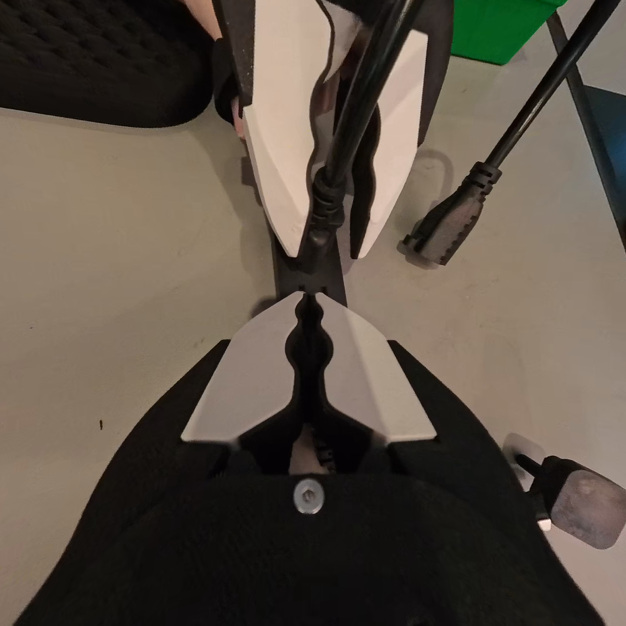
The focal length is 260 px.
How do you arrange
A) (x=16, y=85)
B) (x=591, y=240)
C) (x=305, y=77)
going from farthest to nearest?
(x=591, y=240)
(x=16, y=85)
(x=305, y=77)

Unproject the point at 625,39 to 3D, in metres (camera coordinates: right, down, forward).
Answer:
(0.418, -0.365, 0.351)

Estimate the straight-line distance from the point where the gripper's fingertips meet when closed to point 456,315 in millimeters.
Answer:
117

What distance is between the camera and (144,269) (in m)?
0.156

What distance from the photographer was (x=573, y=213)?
0.246 m

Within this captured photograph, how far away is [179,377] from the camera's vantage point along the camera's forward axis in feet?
0.479

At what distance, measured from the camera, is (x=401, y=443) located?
0.208 feet

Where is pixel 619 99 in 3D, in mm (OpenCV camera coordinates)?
(364, -253, 311)

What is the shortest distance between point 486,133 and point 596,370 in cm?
22.7

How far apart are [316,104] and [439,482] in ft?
0.584

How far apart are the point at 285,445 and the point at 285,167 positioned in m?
0.098

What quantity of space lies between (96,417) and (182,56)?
0.231 metres

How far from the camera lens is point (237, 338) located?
0.098 meters

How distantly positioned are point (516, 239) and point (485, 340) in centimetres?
10.0

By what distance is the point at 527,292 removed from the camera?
0.696ft

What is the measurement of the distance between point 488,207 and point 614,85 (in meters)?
0.295

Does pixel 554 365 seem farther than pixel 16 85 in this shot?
Yes

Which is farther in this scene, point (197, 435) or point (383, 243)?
point (383, 243)

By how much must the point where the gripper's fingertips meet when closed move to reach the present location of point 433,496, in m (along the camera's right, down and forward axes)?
(0.024, 0.041, -0.095)

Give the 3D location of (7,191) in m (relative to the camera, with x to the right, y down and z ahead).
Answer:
(-0.175, -0.069, 0.150)

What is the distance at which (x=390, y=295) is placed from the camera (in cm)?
18.6

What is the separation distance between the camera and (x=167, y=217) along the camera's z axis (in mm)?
166

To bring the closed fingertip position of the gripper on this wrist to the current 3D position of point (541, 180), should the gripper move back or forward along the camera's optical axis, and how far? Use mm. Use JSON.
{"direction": "forward", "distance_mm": 103}

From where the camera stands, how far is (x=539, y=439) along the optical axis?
0.599ft

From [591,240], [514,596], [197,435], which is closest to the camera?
[514,596]

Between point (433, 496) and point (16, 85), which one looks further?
point (16, 85)

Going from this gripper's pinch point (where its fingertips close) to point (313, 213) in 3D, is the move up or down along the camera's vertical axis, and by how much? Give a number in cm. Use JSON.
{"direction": "up", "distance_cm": 3.8}
